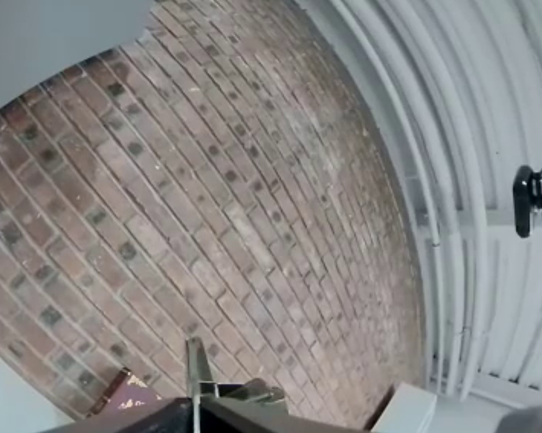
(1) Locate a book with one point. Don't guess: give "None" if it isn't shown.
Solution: <129, 389>
